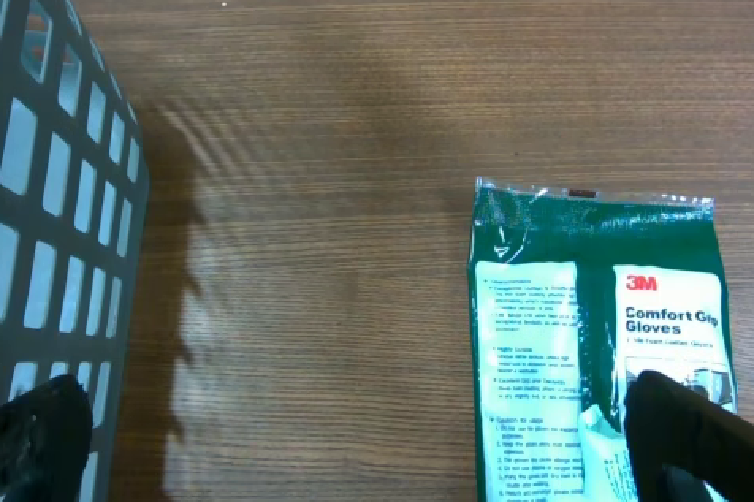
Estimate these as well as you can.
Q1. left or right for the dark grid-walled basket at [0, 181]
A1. left

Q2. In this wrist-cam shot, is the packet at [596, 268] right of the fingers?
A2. Yes.

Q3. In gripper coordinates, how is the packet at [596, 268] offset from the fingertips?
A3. Right 125 mm; down 69 mm; forward 161 mm.

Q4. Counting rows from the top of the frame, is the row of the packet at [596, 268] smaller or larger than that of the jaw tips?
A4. Smaller.

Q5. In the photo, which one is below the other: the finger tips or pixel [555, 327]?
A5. The finger tips.

